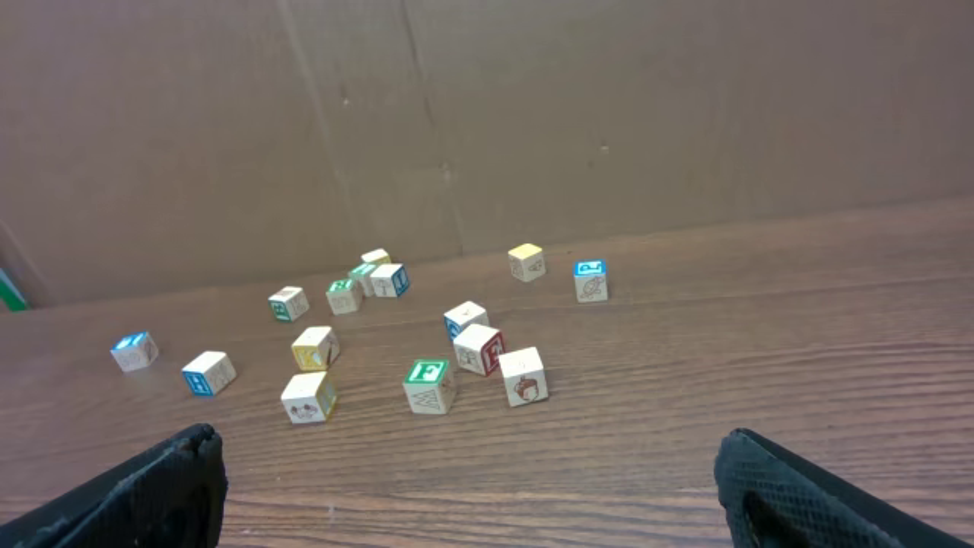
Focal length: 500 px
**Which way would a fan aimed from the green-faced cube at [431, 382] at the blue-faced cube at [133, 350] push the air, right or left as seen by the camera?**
left

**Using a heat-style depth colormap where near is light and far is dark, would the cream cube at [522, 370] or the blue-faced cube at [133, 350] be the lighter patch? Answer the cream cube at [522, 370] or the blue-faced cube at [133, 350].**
the cream cube

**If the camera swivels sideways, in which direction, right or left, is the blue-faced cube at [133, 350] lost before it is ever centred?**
right

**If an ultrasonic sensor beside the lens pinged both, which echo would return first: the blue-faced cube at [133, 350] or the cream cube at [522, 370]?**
the cream cube

